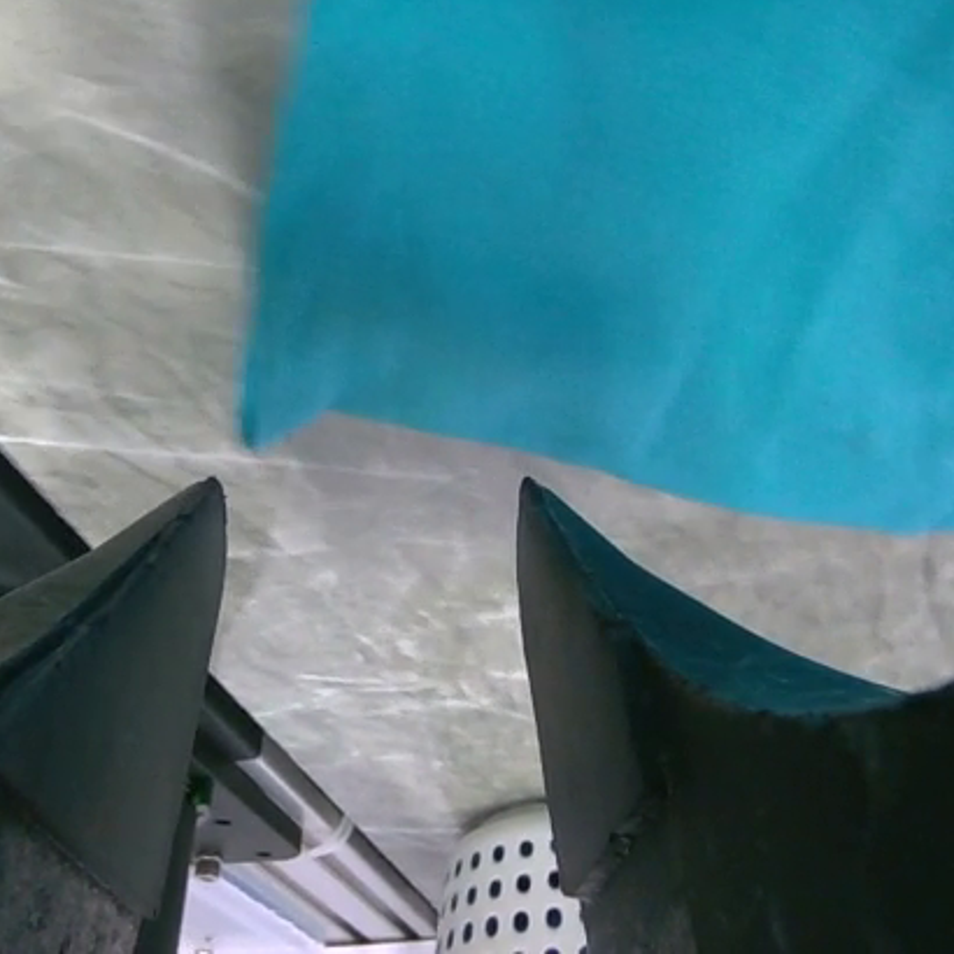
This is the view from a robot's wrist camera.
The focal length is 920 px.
Input: Where in the image can you see the teal t-shirt? Answer "missing" if you can't see it.
Output: (685, 140)
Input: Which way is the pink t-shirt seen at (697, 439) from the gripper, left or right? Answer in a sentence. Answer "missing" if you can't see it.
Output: missing
